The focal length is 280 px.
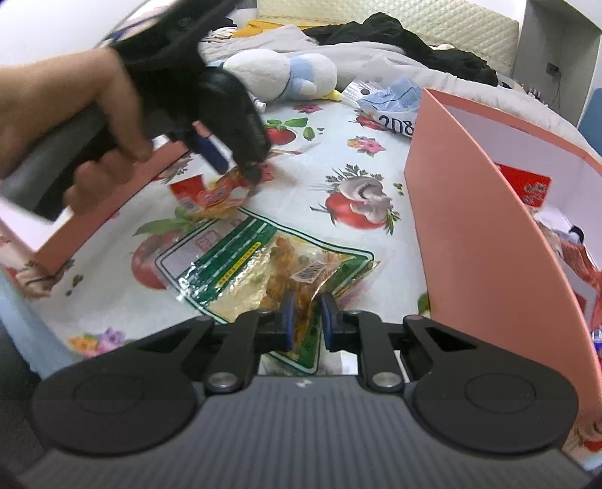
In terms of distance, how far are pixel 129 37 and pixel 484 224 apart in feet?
0.760

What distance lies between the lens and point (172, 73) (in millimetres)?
143

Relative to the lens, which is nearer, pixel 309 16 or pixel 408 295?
pixel 408 295

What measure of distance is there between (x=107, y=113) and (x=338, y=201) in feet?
0.763

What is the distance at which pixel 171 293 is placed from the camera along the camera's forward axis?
193mm

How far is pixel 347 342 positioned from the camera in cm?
9.1

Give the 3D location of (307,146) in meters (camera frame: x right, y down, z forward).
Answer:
(0.003, -0.122, 0.383)

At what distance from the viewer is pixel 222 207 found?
273mm

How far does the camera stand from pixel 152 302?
185 millimetres

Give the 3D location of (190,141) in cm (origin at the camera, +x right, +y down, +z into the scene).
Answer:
(-11.1, -8.9, 24.5)

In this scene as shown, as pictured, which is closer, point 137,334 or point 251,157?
point 137,334

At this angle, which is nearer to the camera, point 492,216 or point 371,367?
point 371,367

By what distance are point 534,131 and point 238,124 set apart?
37.8 centimetres

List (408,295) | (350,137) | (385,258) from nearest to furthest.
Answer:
(408,295) < (385,258) < (350,137)

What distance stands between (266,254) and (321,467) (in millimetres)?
197

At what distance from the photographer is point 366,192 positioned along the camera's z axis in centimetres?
31.3

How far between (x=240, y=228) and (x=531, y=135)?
392 millimetres

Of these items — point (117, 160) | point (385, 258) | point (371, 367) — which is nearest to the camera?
point (371, 367)

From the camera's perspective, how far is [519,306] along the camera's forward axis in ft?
0.292

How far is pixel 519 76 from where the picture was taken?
130.3cm

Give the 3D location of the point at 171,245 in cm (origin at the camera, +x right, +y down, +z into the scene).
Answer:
(-12.0, 1.2, 23.0)

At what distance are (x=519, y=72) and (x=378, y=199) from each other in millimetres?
2052

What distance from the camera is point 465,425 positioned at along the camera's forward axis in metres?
0.037
